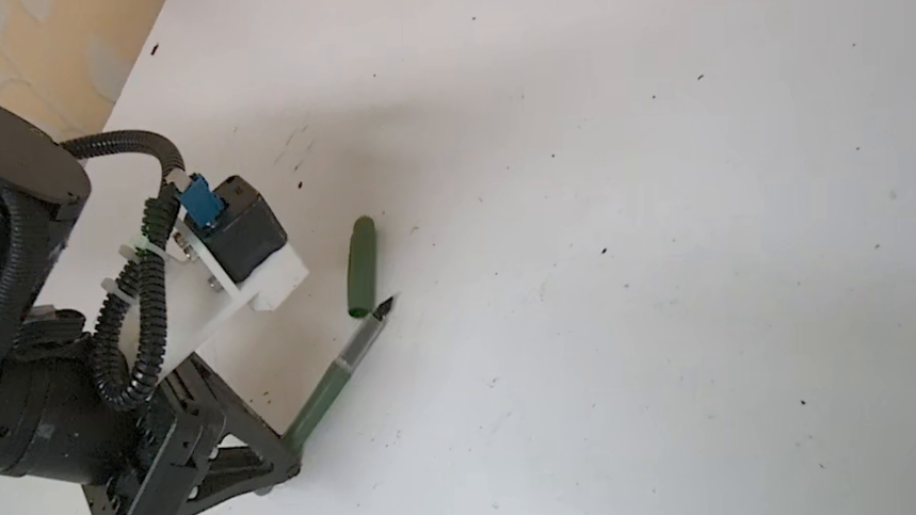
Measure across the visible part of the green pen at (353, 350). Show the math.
True size ≈ 9.2 cm
Opposite edges: (290, 446), (389, 297)
Size in pixels = √((389 - 290)² + (446 - 297)²) = 179 px
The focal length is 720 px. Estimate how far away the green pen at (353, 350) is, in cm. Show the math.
Distance from the camera = focal length · true size / size in pixels = 720 · 9.2 / 179 = 37.0 cm
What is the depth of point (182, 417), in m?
0.285
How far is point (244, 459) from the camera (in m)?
0.369
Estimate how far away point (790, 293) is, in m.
0.269
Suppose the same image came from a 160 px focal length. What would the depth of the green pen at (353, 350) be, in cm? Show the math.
Distance from the camera = focal length · true size / size in pixels = 160 · 9.2 / 179 = 8.2 cm
